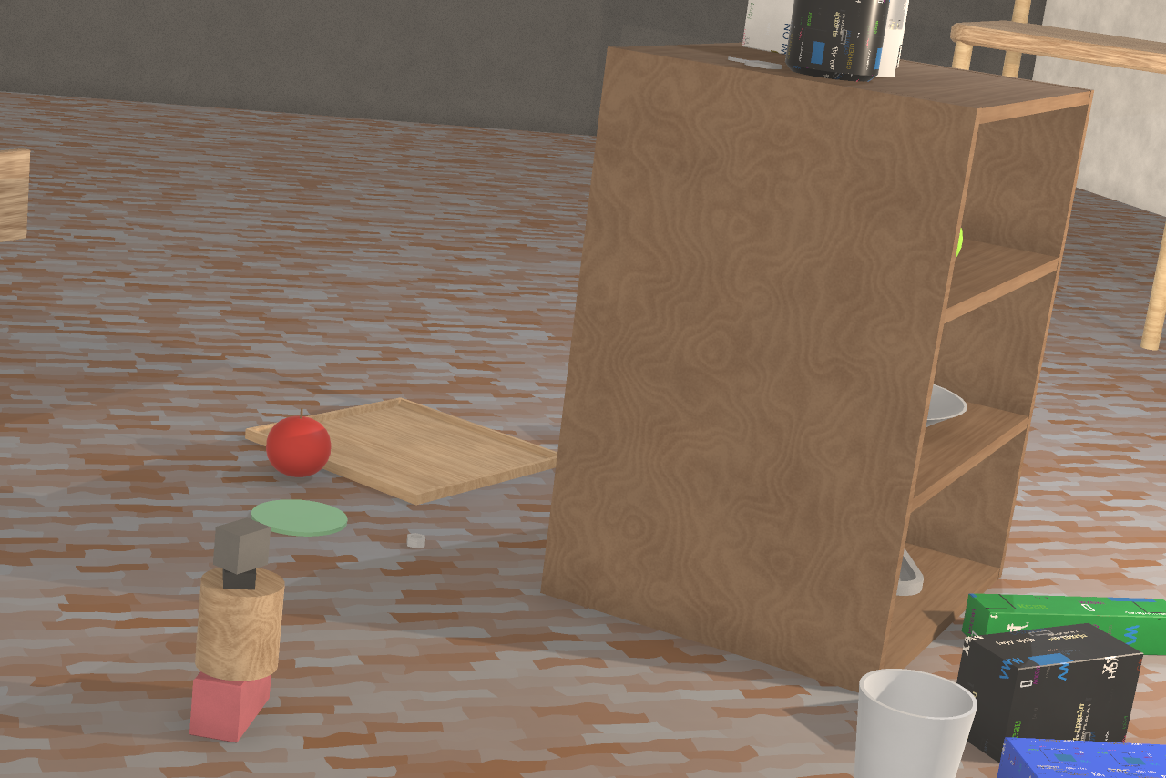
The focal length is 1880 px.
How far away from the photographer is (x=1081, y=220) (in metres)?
4.322

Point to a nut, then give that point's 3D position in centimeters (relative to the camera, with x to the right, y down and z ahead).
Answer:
(415, 540), at (-15.4, 13.9, 172.3)

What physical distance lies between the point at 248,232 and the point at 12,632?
5.397 feet

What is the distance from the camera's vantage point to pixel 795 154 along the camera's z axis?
57.96 inches

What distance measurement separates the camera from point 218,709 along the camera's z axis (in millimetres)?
1305

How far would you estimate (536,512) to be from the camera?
1.865m

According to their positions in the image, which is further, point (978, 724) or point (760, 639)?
point (760, 639)

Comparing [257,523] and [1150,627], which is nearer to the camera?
[257,523]

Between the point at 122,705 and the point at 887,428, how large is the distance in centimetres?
61.7

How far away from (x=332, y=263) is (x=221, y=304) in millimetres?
362

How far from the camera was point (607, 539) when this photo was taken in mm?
1614

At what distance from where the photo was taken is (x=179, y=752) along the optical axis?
1.287m

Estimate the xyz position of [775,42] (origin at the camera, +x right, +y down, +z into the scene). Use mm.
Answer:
(174, -313, 1696)

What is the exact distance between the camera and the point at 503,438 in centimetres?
207.1

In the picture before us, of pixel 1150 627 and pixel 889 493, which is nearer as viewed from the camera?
pixel 889 493

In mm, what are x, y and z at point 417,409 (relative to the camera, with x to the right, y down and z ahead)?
(-189, 23, 2144)

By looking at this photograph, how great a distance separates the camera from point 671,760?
4.487 ft

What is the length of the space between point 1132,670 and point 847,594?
22.9 centimetres

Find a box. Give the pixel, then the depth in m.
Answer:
[1048,611], 1.658 m
